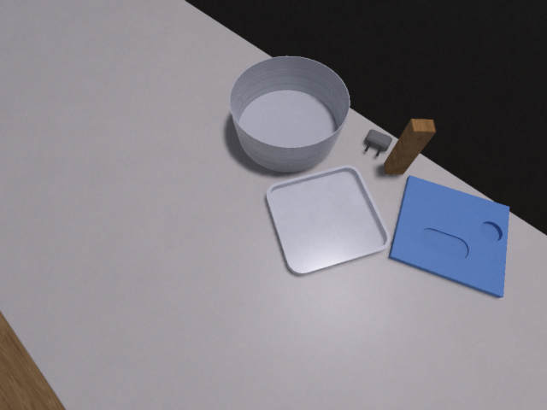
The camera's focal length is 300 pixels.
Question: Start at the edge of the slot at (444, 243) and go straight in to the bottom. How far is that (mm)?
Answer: 3

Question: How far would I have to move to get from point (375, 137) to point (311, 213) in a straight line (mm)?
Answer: 168

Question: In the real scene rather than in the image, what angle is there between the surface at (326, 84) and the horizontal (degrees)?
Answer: 86

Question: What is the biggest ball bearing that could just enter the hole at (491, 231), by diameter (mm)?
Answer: 30

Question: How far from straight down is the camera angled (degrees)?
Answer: 25

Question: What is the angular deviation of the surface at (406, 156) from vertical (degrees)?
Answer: 0

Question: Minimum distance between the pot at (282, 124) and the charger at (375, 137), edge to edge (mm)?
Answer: 44

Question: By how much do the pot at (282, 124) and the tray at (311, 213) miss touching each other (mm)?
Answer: 15

